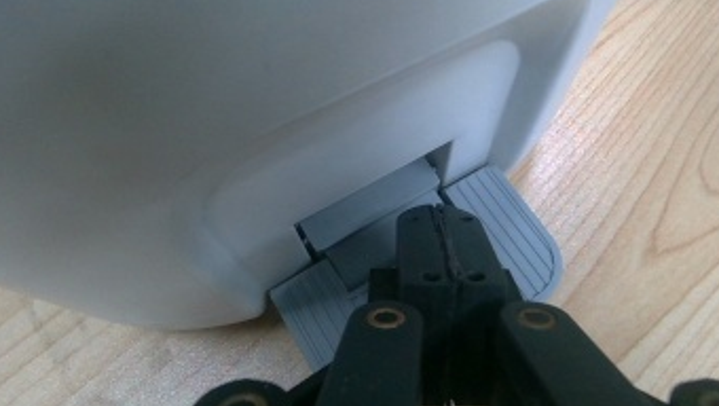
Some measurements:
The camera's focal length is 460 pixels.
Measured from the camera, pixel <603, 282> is 12.0 cm away.
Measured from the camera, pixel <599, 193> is 13.1 cm away.
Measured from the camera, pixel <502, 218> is 9.9 cm away.
